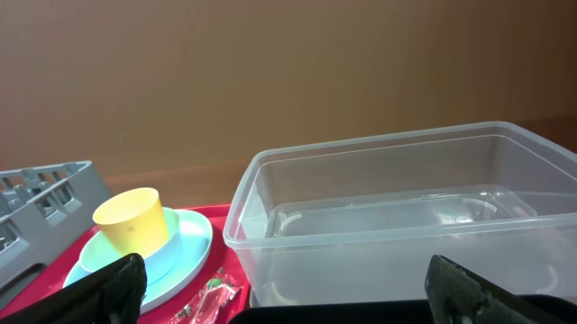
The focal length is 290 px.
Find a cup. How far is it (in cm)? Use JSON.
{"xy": [133, 220], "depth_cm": 32.6}
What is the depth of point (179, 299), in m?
0.323
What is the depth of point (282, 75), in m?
0.569
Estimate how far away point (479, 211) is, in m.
0.362
